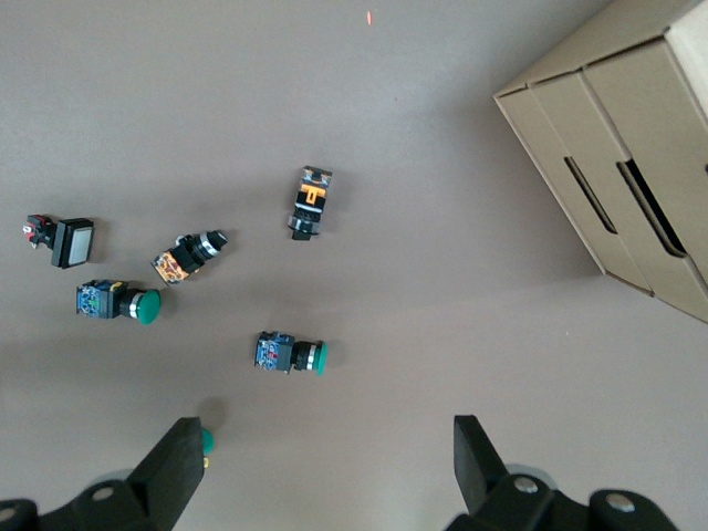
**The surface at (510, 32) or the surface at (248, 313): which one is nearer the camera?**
the surface at (510, 32)

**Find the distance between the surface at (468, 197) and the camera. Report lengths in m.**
roughly 0.467 m

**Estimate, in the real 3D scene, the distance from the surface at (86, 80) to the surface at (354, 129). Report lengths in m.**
roughly 0.273 m

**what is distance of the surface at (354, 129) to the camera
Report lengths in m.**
roughly 0.445 m

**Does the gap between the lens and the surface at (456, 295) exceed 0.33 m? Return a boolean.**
true

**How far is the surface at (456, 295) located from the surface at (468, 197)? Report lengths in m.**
roughly 0.114 m

